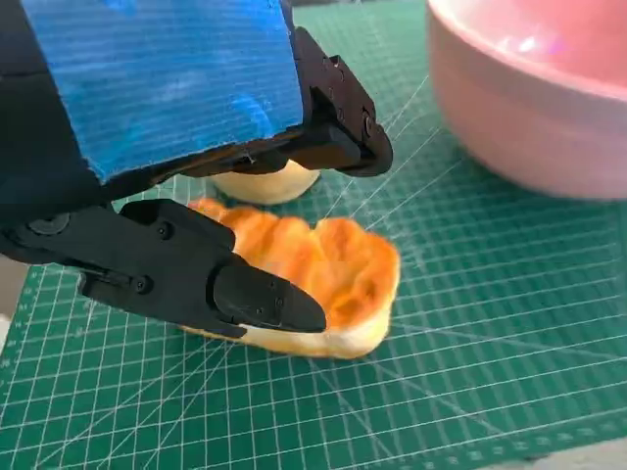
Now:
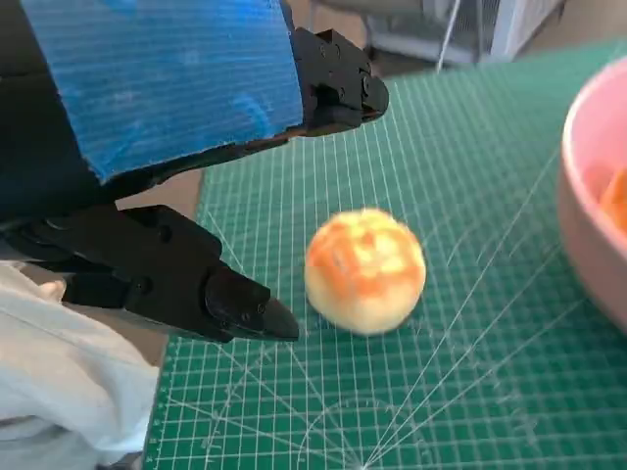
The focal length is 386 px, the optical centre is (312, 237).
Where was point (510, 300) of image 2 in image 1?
[401, 164]
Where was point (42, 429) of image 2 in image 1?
out of view
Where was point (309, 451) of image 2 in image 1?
hidden
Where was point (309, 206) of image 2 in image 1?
hidden
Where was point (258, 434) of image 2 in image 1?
hidden
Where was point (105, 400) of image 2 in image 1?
out of view
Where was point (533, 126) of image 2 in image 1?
[420, 44]
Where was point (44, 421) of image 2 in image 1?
out of view
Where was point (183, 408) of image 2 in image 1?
[60, 276]
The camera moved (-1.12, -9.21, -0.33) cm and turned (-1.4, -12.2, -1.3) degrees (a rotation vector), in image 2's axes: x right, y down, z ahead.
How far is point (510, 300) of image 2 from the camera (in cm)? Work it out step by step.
Match in image 1: (401, 164)
Lens distortion: small
With the camera's turn undone = (401, 164) rotated by (1.4, 12.2, 1.3) degrees = (496, 151)
Parallax in y = 151 − 300 = -149 px
Pixels from centre = 151 − 237 = -86 px
Depth = (focal length × move down − pixels from centre × move ahead) ÷ parallax = (386 × (-9.21) − (-86) × (-0.33)) ÷ (-149) = (-3555.06 − 28.38) ÷ (-149) = -3583.44 ÷ (-149) = 24.0 cm
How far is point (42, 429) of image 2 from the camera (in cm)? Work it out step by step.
Match in image 1: out of view, so can't triangulate
Depth by eye ≈ 54.9 cm
